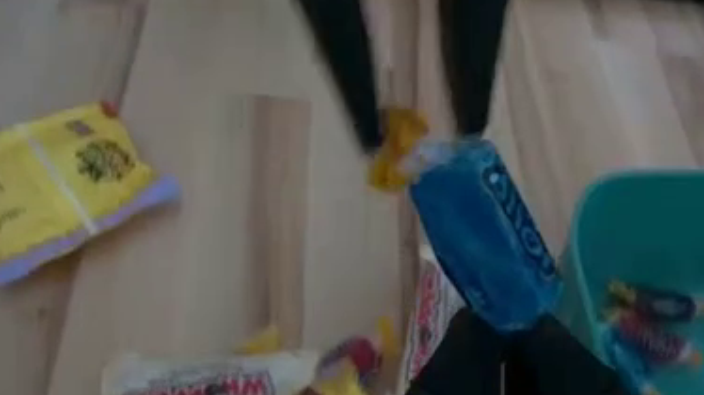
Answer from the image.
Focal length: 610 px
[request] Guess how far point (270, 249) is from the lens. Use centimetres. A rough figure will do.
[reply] Point (270, 249) sits about 28 cm away.
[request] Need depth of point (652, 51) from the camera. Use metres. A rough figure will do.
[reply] 0.39 m, roughly.
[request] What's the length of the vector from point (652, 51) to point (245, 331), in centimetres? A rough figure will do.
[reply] I'd say 32 cm.
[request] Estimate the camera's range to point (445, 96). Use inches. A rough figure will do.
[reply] Estimated at 14 in.
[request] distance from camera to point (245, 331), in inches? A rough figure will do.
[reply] 10 in or so.
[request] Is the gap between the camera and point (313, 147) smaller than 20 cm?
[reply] No.
